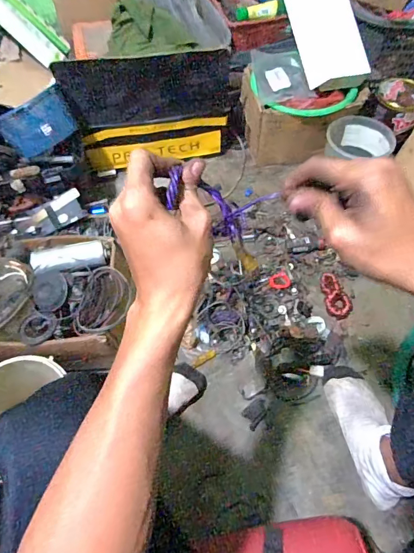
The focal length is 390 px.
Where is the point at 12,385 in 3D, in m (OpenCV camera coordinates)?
(-0.313, 0.175, 0.648)

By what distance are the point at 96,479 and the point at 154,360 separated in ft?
0.268

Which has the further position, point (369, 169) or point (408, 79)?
point (408, 79)

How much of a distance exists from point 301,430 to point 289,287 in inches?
12.34

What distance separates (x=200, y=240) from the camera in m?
0.289

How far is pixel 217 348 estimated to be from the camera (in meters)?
0.853

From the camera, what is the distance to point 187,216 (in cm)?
29.2

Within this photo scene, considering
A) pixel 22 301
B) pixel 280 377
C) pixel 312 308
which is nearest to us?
pixel 22 301

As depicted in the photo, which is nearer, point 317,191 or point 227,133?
point 317,191

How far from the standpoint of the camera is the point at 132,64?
0.964m

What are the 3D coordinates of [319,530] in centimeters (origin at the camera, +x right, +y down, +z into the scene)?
(14.8, 33.2, 52.9)

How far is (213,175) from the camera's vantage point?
114.8 centimetres

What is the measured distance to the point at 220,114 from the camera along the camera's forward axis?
110.8 centimetres

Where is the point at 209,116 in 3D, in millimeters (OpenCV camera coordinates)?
(7, -454, 1098)

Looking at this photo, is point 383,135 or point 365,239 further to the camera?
point 383,135

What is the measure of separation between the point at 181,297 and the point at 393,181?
0.164 meters

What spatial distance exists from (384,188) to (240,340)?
2.053ft

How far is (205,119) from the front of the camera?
110.2 cm

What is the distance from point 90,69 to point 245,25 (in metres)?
0.434

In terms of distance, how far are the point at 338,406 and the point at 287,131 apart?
0.675m

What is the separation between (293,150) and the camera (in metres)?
1.038

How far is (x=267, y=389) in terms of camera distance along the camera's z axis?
2.615 ft

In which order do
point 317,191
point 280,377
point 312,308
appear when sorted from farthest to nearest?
point 312,308 > point 280,377 > point 317,191
